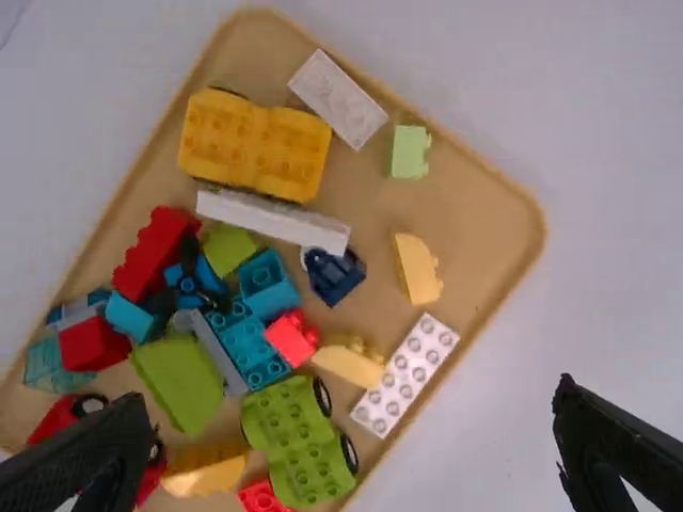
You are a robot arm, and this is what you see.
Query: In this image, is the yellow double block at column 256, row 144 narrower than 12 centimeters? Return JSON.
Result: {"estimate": true}
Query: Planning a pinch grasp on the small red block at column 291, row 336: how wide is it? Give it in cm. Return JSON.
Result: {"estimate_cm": 3.4}
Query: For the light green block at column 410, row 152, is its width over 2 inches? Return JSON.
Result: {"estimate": false}
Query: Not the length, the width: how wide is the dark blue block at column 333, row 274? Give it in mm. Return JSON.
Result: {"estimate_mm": 37}
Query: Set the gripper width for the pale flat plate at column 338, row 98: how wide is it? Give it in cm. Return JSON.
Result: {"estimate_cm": 3.2}
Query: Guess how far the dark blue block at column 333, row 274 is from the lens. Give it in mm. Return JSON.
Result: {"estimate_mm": 272}
